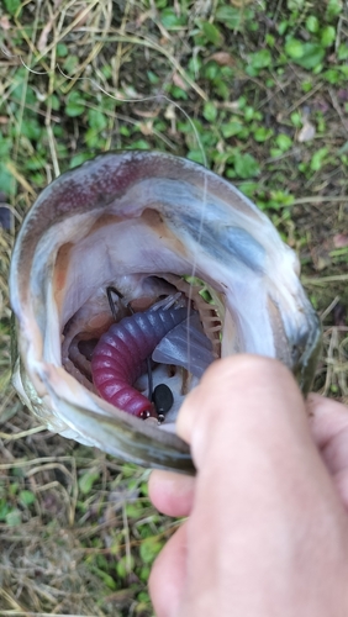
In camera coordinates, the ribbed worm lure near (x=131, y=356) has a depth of 37.5 cm.
